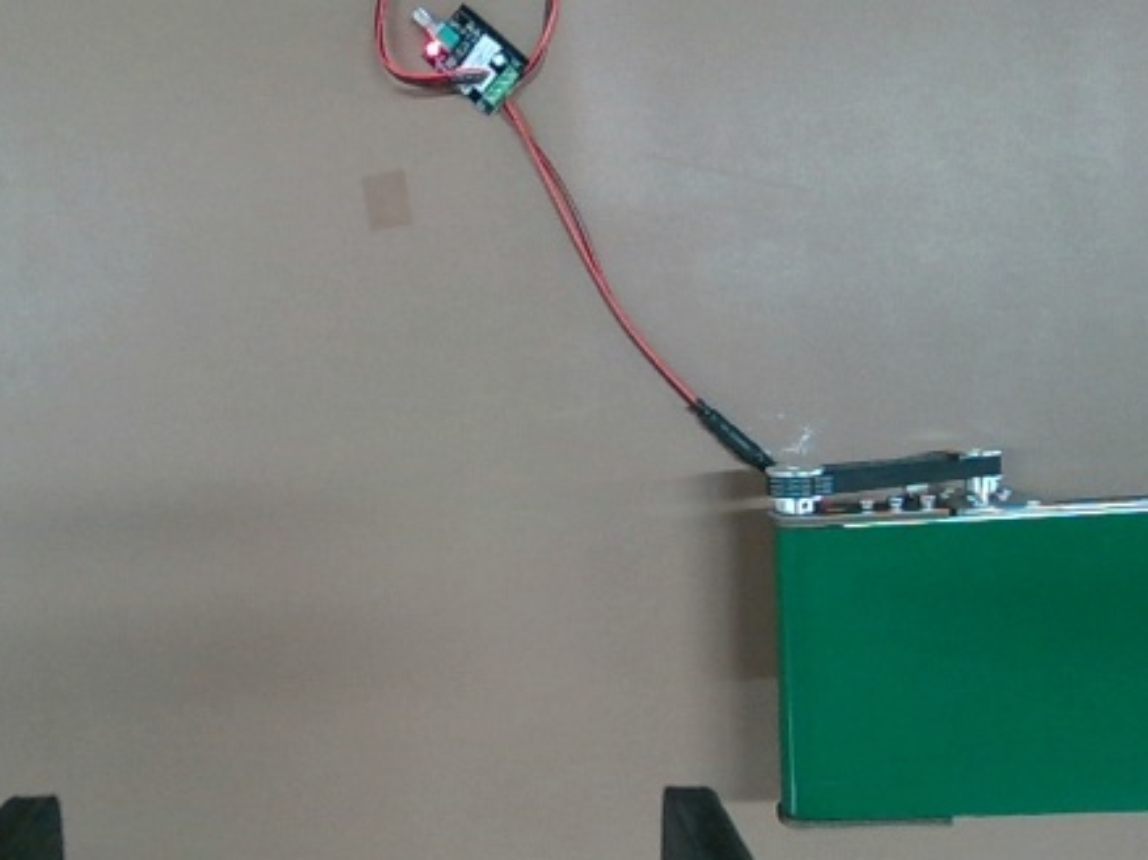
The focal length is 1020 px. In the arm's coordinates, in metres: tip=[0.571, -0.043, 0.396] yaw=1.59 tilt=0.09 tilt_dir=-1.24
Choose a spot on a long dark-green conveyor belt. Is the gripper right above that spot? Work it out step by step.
Long dark-green conveyor belt: at (1028, 659)
Where the gripper would land: (476, 458)
Gap right in the image ≈ 0.267 m
Gap up in the image ≈ -0.090 m
Image right, in the arm's axes = (cos(yaw), sin(yaw)) = (cos(1.59), sin(1.59)) = (-0.019, 1.000)
Image up, in the arm's axes = (-sin(yaw), cos(yaw)) = (-1.000, -0.019)
Move = gap right · image right + gap up · image up = 0.267 · (-0.019, 1.000) + (-0.090) · (-1.000, -0.019) = (0.085, 0.269) m
Goal = tip + move = (0.571, -0.043) + (0.085, 0.269) = (0.656, 0.226) m
Length of the move = √(0.085² + 0.269²) = 0.282 m
Lined up (within 0.02 m)? 0.282 ≥ 0.02, so no
